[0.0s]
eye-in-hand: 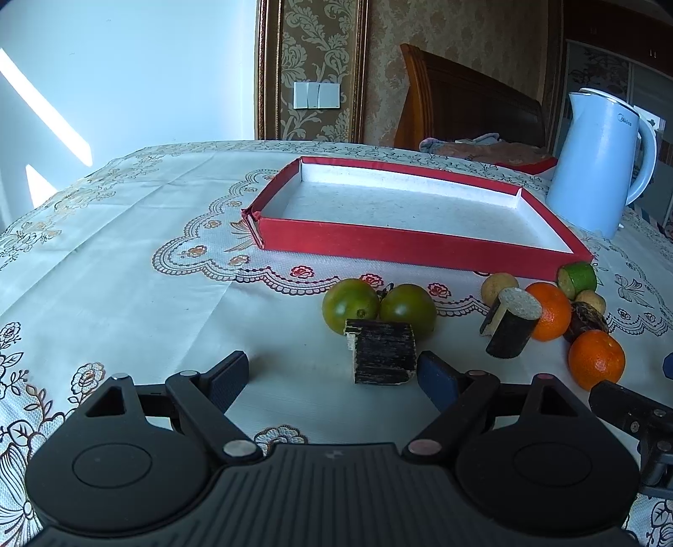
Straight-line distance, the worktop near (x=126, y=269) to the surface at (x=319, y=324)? approximately 17.6 cm
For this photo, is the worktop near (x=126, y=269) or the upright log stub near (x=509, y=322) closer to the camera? the upright log stub
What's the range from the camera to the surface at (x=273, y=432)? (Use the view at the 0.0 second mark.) approximately 13.2 cm
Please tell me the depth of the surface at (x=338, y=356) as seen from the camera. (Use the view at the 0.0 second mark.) approximately 17.4 cm
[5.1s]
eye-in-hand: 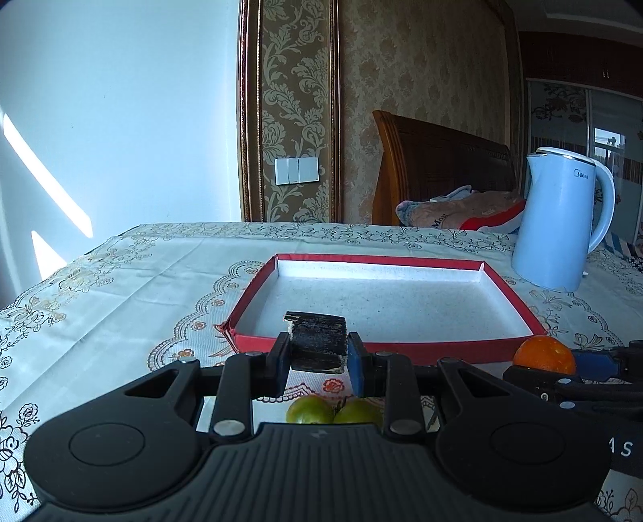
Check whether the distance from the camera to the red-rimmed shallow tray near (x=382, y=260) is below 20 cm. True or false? false
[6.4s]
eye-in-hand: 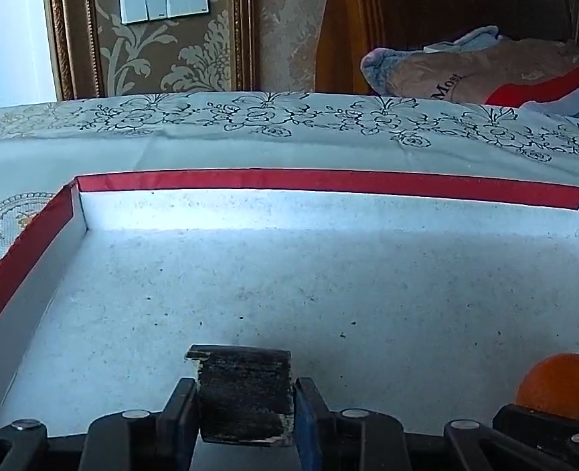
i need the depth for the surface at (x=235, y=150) approximately 38.4 cm
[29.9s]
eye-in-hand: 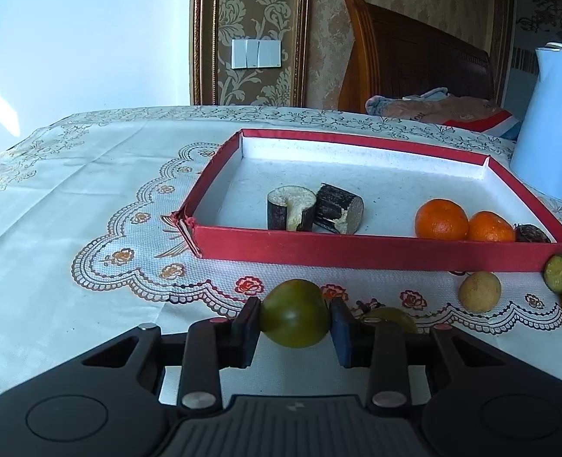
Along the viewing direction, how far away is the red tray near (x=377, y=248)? approximately 20.2 cm
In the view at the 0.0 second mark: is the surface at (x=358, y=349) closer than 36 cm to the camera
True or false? true
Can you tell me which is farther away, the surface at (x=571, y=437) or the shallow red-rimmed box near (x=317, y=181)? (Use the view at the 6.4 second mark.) the shallow red-rimmed box near (x=317, y=181)
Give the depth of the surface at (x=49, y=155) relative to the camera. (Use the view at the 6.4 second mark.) approximately 37.8 cm
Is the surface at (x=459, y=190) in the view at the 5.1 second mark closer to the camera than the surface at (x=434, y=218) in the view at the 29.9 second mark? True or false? false
